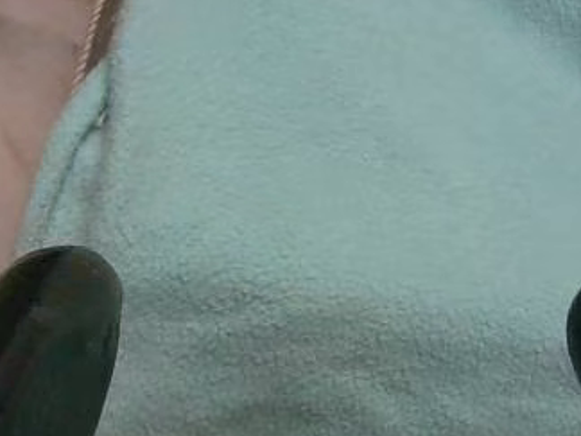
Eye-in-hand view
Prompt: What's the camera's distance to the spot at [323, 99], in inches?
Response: 9.5in

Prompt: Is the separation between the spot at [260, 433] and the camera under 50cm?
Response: Yes

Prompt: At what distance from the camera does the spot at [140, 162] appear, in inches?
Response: 8.3in

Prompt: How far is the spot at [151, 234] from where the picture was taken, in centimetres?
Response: 20.3cm

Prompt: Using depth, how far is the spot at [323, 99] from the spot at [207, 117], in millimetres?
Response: 41mm

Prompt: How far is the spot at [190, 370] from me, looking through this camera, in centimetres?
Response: 20.7cm

